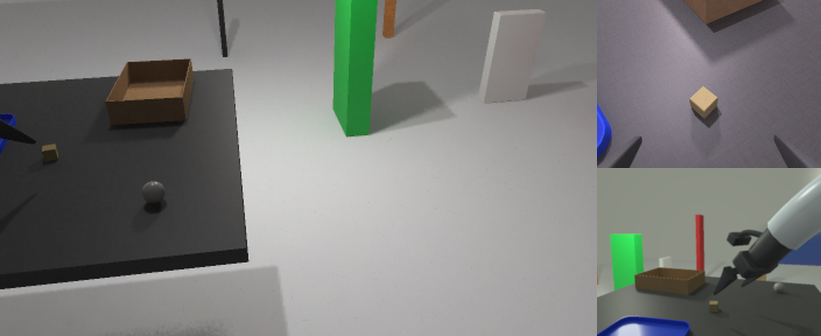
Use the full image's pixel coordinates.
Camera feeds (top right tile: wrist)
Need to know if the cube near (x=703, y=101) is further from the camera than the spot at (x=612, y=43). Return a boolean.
False
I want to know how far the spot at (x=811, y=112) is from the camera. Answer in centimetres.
I'd estimate 22.6 centimetres.
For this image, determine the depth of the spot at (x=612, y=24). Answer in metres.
The spot at (x=612, y=24) sits about 0.315 metres away.
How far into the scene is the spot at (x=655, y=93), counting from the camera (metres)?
Estimated at 0.239 metres.
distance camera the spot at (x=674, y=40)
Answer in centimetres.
The spot at (x=674, y=40) sits about 29.4 centimetres away.
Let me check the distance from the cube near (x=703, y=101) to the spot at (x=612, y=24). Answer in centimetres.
Just about 24.5 centimetres.
